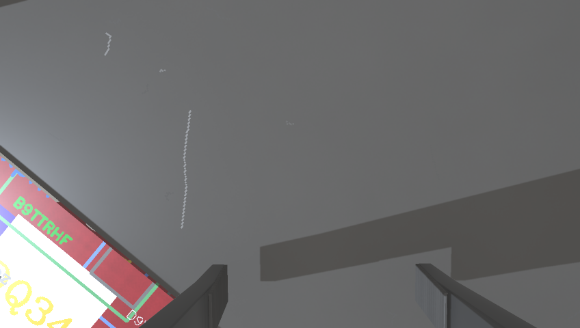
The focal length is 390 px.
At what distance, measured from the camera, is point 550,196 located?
0.528ft

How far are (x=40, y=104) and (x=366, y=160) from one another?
5.33 inches

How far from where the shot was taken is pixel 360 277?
0.164 m

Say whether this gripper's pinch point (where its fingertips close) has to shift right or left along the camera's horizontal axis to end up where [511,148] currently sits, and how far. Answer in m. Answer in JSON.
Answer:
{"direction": "right", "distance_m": 0.078}

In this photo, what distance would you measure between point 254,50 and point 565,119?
129mm

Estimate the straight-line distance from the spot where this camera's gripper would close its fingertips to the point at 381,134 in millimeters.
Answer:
64

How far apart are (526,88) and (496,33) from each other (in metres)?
0.025

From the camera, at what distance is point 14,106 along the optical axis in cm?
16.1

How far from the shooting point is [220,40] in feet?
0.520

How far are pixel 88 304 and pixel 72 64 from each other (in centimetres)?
9.9

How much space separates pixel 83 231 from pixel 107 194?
18 millimetres

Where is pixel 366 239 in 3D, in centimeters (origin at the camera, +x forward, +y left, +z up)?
(16.3, -3.2, -3.1)

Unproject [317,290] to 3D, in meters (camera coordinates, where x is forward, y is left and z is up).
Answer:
(0.165, -0.011, -0.053)

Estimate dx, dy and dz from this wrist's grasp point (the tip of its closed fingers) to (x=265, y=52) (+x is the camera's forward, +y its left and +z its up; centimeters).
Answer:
(0.7, 2.2, 9.1)

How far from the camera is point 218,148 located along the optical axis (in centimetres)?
16.1

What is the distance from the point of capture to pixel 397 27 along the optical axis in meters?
0.157

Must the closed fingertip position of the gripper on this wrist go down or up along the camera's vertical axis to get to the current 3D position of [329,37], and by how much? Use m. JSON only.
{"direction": "up", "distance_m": 0.097}

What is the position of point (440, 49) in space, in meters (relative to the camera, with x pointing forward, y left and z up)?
(0.158, -0.061, 0.046)

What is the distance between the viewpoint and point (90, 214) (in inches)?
6.45

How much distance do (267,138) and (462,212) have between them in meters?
0.086

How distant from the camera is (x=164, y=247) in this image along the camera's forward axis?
164 mm

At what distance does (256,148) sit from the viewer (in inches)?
6.35
